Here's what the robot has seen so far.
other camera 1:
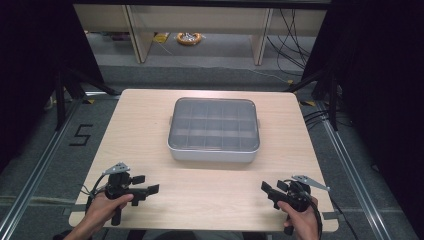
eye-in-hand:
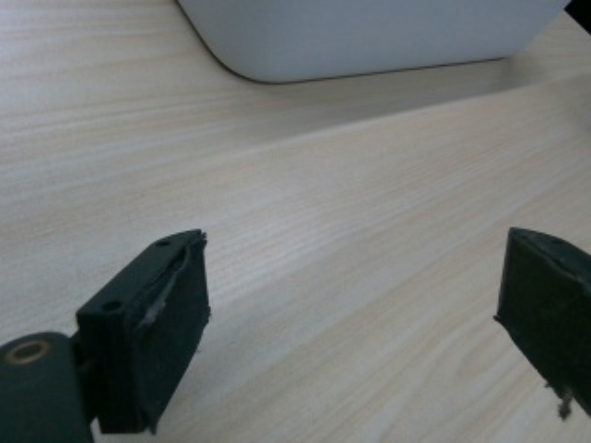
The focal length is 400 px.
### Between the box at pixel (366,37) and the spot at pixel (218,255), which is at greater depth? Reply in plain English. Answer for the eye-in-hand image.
The box at pixel (366,37) is the more distant one.

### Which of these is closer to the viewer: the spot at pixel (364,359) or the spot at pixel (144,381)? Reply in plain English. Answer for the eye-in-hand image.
The nearer one is the spot at pixel (144,381).

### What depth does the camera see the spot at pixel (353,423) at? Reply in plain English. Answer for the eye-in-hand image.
About 133 mm.

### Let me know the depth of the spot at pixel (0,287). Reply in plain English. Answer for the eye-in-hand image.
I'd estimate 119 mm.

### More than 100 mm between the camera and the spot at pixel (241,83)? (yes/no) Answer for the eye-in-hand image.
Yes.

